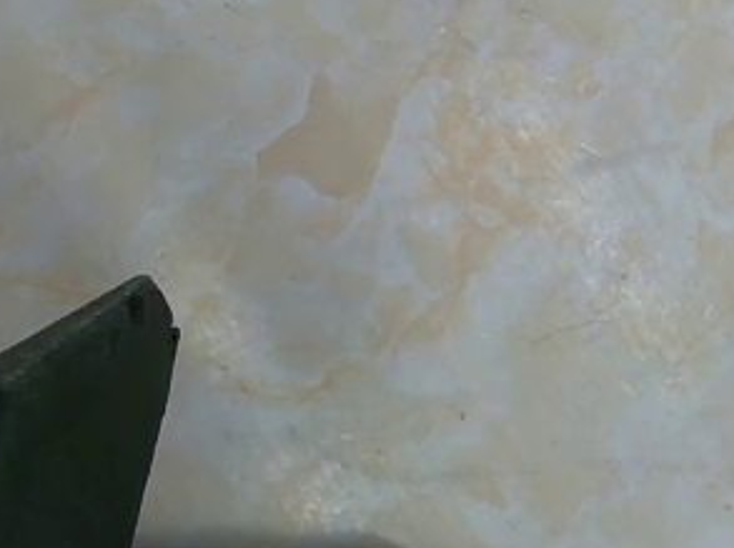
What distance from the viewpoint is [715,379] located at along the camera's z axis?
291 millimetres

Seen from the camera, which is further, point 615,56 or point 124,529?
point 615,56

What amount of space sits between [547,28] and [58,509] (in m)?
0.208

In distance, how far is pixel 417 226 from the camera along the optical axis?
26.8cm

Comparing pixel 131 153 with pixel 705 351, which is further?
pixel 705 351

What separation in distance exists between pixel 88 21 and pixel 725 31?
187mm

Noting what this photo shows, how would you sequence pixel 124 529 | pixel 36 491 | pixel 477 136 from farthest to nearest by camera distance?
pixel 477 136, pixel 124 529, pixel 36 491

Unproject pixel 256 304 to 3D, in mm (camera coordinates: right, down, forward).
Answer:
(-28, 7, 257)

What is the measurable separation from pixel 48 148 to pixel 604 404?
165mm

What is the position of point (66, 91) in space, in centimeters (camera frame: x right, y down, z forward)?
(-7.4, -4.5, 24.5)

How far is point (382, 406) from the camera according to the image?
265 millimetres

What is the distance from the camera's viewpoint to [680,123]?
28.8cm

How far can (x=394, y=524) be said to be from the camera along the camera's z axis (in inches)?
10.48

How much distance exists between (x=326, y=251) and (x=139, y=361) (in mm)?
125

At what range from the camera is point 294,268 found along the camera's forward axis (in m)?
0.259

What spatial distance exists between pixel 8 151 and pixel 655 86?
0.181 metres

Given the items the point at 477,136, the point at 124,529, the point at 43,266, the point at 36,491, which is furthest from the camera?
the point at 477,136

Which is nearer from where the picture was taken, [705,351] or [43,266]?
[43,266]

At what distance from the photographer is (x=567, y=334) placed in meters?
0.279

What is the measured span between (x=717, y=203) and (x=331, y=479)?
0.141 meters

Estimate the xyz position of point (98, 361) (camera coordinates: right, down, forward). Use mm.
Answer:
(-33, 10, 125)

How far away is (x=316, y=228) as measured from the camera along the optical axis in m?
0.261

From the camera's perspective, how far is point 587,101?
0.920 feet
